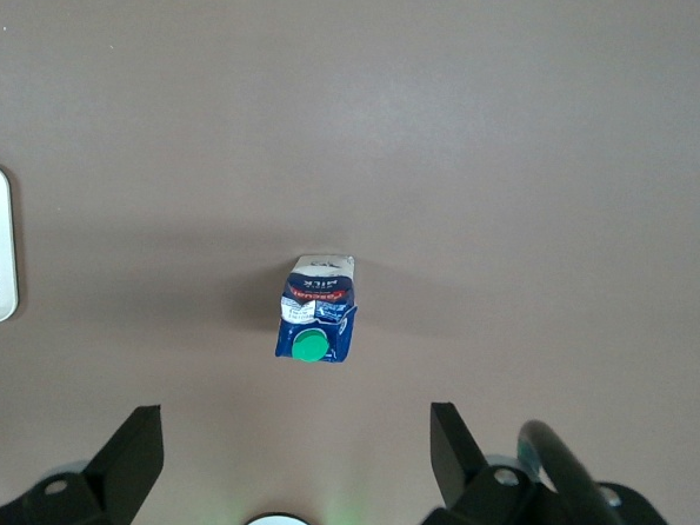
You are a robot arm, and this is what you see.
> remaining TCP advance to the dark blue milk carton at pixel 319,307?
About 10.3 in.
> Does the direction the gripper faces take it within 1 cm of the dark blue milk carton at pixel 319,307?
Nope
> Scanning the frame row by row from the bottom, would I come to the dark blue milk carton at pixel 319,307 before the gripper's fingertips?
Nope.
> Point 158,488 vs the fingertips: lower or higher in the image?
Lower.
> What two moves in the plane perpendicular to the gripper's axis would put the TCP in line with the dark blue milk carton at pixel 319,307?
Right by 0.3 in, down by 1.1 in.
